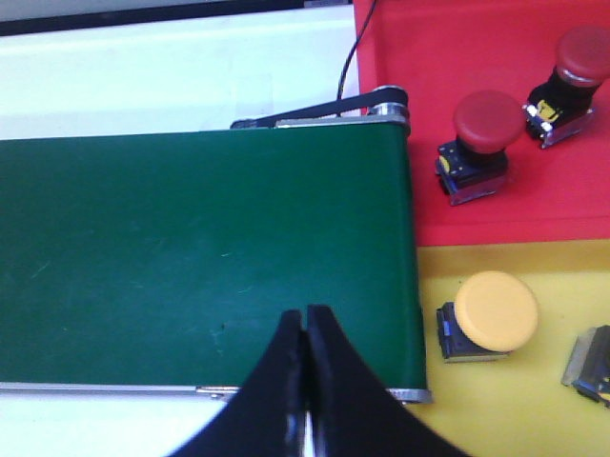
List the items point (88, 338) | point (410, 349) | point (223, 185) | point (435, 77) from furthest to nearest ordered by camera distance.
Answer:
point (435, 77) → point (223, 185) → point (88, 338) → point (410, 349)

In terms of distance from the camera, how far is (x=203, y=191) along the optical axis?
0.28 m

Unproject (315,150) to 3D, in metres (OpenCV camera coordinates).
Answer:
(0.008, -0.040, 0.279)

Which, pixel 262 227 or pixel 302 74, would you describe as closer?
pixel 262 227

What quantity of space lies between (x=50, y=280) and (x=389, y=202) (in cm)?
19.3

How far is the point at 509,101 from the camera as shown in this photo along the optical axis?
10.48 inches

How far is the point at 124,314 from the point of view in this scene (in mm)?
251

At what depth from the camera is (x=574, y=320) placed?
289mm

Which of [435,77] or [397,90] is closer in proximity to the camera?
[397,90]

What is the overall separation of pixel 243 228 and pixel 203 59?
0.21 m

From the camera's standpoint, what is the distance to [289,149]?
0.921 feet

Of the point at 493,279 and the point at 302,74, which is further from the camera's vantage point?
the point at 302,74

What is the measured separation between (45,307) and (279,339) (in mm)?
211

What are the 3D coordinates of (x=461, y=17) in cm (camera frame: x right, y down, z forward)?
(13.4, -16.7, 39.6)

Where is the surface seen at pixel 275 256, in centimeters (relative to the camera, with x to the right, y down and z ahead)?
(-1.4, 2.1, 25.5)

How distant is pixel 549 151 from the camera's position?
1.102ft

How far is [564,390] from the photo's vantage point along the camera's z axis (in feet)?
0.90

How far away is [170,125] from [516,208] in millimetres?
272

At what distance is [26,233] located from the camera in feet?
0.91

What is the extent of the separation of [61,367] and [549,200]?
0.31 m

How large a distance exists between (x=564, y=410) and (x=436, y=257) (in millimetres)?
111

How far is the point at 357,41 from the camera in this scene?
0.36m

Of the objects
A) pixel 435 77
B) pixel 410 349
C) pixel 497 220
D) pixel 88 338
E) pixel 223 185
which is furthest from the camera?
pixel 435 77
